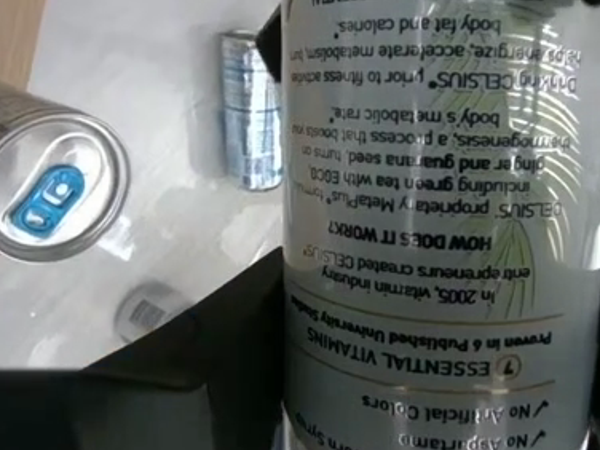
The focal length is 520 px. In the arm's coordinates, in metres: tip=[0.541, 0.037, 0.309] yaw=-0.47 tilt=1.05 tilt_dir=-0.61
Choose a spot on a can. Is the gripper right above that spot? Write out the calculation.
Can: pixel (10, 163)
Where the gripper would land: (66, 148)
Gap right in the image ≈ -0.017 m
Gap up in the image ≈ 0.002 m
Image right, in the arm's axes = (cos(yaw), sin(yaw)) = (cos(-0.47), sin(-0.47)) = (0.892, -0.453)
Image up, in the arm's axes = (-sin(yaw), cos(yaw)) = (0.453, 0.892)
Move = gap right × image right + gap up × image up = -0.017 × (0.892, -0.453) + 0.002 × (0.453, 0.892) = (-0.014, 0.009) m
Goal = tip + move = (0.541, 0.037) + (-0.014, 0.009) = (0.527, 0.046) m
Length of the move = √((-0.014)² + 0.009²) = 0.017 m
Lined up (within 0.02 m)? 0.017 < 0.02, so yes
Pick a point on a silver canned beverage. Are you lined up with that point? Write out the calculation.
Silver canned beverage: pixel (252, 98)
Where the gripper would land: (66, 148)
Gap right in the image ≈ 0.221 m
Gap up in the image ≈ -0.066 m, after correcting for the viewing angle (in raw pixels, the point is above the landing spot)
Image right, in the arm's axes = (cos(yaw), sin(yaw)) = (cos(-0.47), sin(-0.47)) = (0.892, -0.453)
Image up, in the arm's axes = (-sin(yaw), cos(yaw)) = (0.453, 0.892)
Move = gap right × image right + gap up × image up = 0.221 × (0.892, -0.453) + (-0.066) × (0.453, 0.892) = (0.167, -0.159) m
Goal = tip + move = (0.541, 0.037) + (0.167, -0.159) = (0.708, -0.122) m
Length of the move = √(0.167² + (-0.159)²) = 0.231 m
Lined up (within 0.02 m)? 0.231 ≥ 0.02, so no
